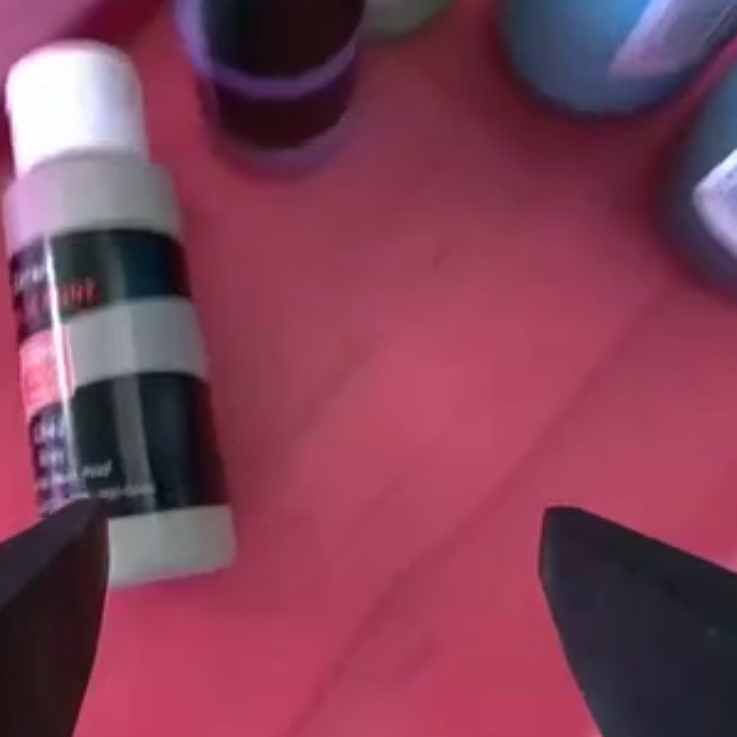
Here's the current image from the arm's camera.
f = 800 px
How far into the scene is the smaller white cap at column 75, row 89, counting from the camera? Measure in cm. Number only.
14.8
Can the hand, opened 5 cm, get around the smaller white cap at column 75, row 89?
yep
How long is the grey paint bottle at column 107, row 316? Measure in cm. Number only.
10.0
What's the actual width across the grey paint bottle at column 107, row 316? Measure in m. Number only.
0.031
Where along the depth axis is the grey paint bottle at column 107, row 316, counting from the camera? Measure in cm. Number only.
13.9
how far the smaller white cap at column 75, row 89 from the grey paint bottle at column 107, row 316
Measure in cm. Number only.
4.5
